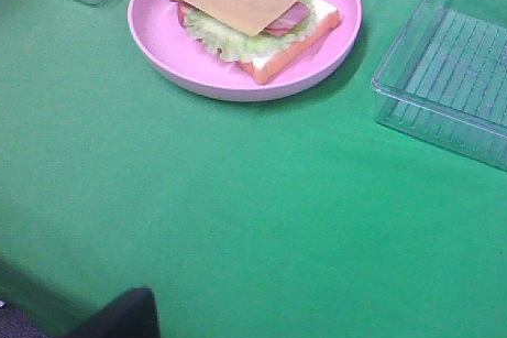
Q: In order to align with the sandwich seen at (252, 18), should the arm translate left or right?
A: Left.
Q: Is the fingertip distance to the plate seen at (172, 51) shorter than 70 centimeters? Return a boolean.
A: True
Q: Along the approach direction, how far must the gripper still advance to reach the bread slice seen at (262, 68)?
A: 36.5 centimeters.
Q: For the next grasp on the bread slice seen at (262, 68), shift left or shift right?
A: Left.
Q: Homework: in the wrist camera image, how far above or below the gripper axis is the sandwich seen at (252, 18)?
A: Up by 2.8 centimeters.
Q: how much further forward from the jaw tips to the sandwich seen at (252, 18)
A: 39.6 centimeters.
